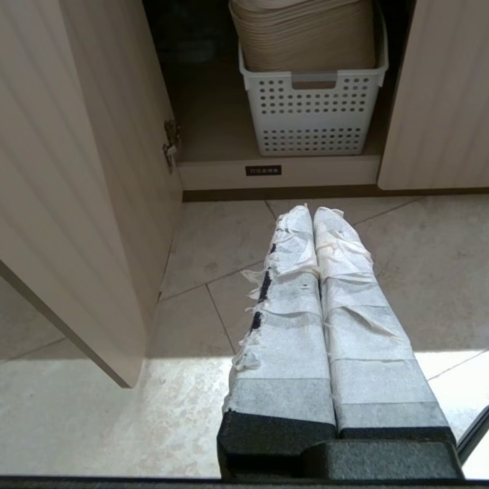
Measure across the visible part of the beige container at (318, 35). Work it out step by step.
Actual span ≈ 23.2 cm
Opposite edges: (239, 35), (373, 35)
Apparent span = 373 − 239 = 134 px
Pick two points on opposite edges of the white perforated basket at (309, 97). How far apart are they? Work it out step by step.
Actual span ≈ 24.0 cm
Opposite edges: (251, 110), (383, 81)
Apparent span = √((383 − 251)² + (110 − 81)²) = 135 px
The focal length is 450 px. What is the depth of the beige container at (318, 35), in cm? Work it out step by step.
Distance from the camera = focal length × actual span ÷ apparent span = 450 × 23.2 ÷ 134 = 77.9 cm
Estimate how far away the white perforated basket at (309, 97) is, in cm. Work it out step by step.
Distance from the camera = focal length × actual span ÷ apparent span = 450 × 24.0 ÷ 135 = 80.0 cm
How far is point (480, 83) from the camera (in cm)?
68.9
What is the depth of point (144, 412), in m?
0.71
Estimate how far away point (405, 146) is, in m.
0.80
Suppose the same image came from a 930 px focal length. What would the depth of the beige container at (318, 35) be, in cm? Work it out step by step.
Distance from the camera = focal length × actual span ÷ apparent span = 930 × 23.2 ÷ 134 = 161.0 cm
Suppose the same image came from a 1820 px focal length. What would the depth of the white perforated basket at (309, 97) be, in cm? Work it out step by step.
Distance from the camera = focal length × actual span ÷ apparent span = 1820 × 24.0 ÷ 135 = 323.6 cm
